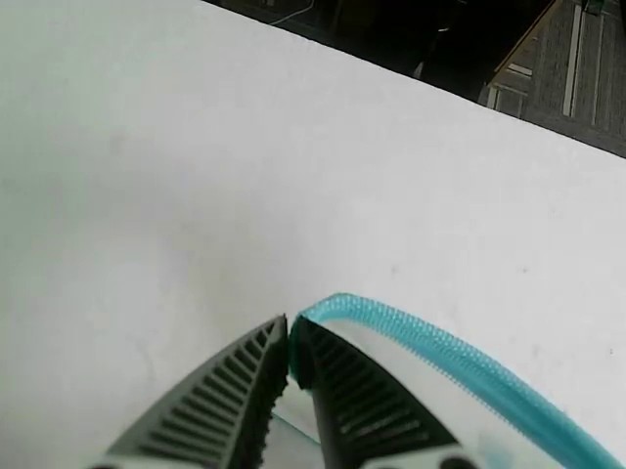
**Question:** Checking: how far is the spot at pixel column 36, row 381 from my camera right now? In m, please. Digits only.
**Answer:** 0.272

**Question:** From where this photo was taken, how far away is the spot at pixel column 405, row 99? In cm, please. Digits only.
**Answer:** 36.3

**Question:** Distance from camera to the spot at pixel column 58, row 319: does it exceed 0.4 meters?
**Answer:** No.

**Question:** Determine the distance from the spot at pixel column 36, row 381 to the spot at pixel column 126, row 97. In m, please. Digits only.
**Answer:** 0.207

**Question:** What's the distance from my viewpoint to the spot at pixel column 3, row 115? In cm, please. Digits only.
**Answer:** 32.1

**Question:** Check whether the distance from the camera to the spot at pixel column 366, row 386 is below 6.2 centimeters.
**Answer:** No.

